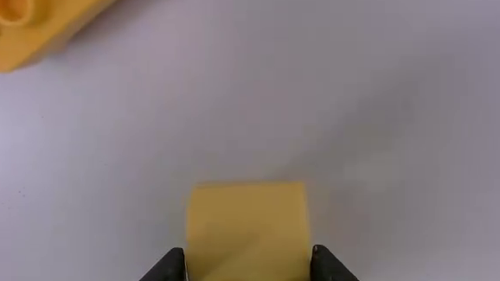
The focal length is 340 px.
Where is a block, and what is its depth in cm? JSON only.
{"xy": [247, 253], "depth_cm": 8.2}
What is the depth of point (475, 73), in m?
0.086
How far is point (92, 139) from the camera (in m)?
0.095
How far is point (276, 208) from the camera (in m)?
0.086
